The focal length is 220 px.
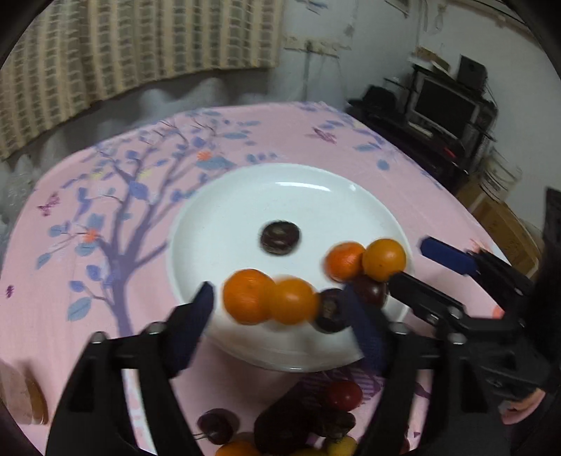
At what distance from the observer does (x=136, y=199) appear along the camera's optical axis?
27.1cm

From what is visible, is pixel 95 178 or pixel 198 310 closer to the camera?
pixel 198 310

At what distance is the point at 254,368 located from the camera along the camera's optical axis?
0.152 meters

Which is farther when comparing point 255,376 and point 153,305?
point 153,305

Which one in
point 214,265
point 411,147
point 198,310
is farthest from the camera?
point 411,147

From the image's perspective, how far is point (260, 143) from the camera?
394 millimetres

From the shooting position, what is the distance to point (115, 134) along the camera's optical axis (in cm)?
68.8

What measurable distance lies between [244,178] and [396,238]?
0.678 feet

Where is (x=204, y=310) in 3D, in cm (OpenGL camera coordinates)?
(-3.7, -4.0, -9.9)

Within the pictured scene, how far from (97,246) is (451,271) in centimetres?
47.8

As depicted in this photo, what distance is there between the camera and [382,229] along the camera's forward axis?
248 mm

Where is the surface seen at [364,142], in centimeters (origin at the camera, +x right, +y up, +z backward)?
(19.1, 19.5, -42.3)

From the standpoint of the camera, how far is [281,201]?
0.919ft

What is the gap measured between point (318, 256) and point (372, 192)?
0.164m

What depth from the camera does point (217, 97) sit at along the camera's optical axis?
32.48 inches

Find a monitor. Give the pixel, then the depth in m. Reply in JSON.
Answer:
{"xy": [441, 105], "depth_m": 0.871}

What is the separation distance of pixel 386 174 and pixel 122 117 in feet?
3.273

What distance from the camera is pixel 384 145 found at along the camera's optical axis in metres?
0.419

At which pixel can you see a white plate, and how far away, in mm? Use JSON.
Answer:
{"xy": [245, 196], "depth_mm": 273}
